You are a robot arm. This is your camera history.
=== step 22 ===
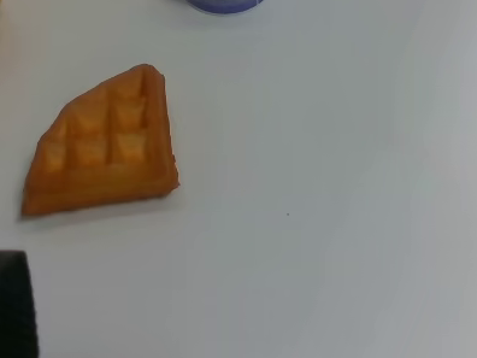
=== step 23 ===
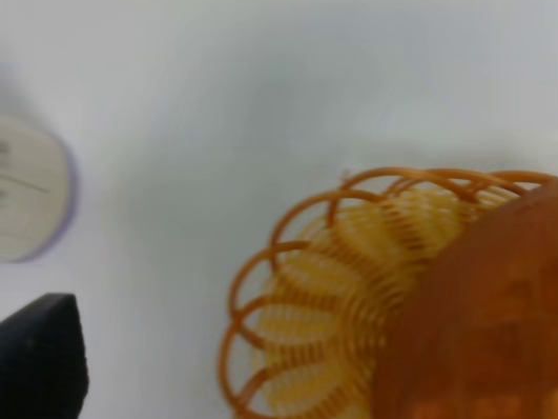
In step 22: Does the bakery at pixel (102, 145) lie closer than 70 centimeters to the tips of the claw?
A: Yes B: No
A

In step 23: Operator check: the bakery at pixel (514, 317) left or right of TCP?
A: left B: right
B

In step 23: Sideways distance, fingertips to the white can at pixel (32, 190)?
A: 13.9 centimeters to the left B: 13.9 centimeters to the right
A

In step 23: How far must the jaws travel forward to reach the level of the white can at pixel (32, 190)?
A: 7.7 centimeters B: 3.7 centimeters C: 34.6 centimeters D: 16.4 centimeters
D

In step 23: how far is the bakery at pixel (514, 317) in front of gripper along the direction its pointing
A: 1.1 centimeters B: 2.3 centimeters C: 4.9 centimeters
C

